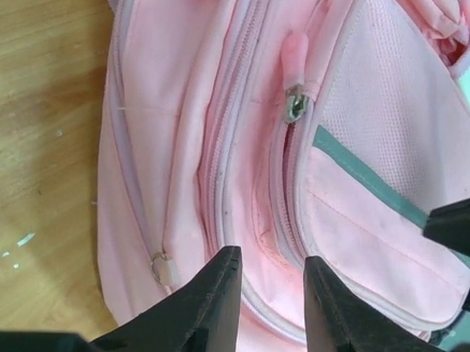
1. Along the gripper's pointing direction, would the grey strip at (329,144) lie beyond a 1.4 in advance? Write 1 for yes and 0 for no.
1
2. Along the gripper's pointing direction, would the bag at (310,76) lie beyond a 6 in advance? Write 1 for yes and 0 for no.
0
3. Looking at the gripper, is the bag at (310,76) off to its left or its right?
Right!
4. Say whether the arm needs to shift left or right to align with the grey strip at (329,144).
Right, no doubt.
